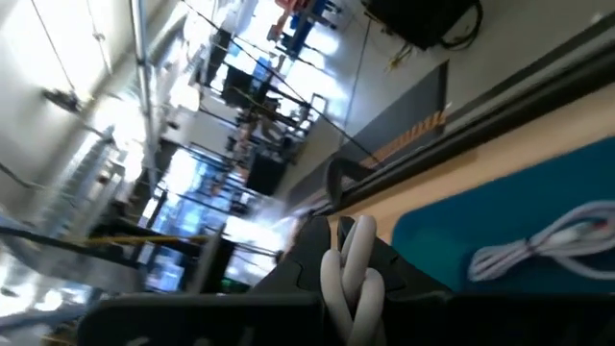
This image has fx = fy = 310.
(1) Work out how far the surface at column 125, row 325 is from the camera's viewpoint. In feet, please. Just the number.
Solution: 0.1
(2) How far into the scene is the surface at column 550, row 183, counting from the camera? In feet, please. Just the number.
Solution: 0.6
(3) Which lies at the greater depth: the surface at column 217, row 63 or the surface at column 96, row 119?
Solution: surface at column 217, row 63
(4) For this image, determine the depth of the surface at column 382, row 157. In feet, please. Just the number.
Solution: 7.5
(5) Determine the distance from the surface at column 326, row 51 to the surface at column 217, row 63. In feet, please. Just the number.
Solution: 5.5
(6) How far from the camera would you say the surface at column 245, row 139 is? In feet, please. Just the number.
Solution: 15.9
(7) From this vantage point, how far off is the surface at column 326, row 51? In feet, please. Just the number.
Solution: 15.9
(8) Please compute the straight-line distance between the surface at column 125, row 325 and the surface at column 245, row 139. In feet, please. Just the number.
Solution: 16.2
